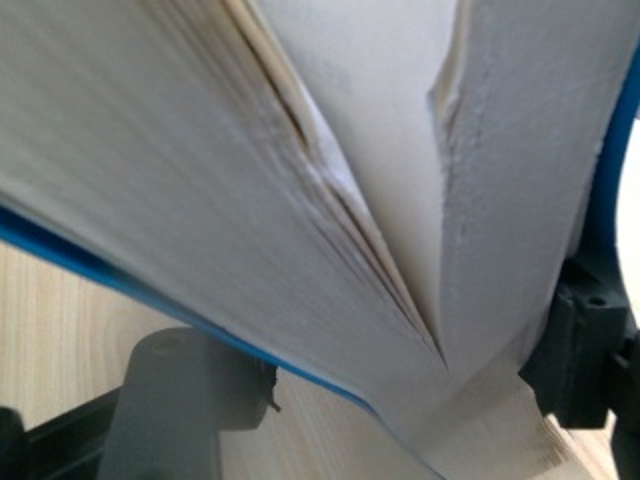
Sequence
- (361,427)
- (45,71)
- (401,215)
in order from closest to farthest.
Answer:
1. (45,71)
2. (401,215)
3. (361,427)

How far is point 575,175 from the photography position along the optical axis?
2.40 inches

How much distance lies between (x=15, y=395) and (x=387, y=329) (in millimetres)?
212

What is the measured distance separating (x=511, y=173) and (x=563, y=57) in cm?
1.5

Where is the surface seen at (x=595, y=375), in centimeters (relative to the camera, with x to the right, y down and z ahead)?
(4.9, 2.4, 7.3)

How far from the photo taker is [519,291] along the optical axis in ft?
0.238

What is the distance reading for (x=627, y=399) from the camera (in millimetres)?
68

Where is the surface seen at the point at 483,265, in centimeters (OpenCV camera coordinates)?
(2.6, 0.4, 6.6)

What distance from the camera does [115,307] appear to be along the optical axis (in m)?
0.246

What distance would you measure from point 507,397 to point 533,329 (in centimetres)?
2.1

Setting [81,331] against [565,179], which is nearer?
[565,179]

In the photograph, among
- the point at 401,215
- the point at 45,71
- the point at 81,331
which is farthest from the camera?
the point at 81,331

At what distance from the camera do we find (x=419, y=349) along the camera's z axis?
2.95 inches

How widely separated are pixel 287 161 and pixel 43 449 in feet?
0.172

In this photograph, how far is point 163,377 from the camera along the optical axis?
0.064 m

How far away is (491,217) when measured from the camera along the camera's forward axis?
0.061m

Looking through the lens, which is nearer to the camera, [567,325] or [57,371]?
[567,325]

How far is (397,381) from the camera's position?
7.9cm

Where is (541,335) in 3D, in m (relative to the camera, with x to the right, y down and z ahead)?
(0.043, 0.019, 0.082)

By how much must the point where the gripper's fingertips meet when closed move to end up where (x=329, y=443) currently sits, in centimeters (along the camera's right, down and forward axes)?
(-1.4, 8.8, 9.0)

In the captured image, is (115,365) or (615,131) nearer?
(615,131)

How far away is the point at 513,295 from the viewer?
0.239ft

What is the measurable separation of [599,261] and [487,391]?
3.4 centimetres

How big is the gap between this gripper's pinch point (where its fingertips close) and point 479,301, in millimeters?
41

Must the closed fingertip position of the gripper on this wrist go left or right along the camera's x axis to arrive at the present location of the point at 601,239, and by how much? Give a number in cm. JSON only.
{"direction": "right", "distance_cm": 3.3}

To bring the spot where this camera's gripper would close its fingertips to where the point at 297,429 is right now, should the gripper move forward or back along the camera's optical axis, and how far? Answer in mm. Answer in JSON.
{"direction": "forward", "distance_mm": 94}
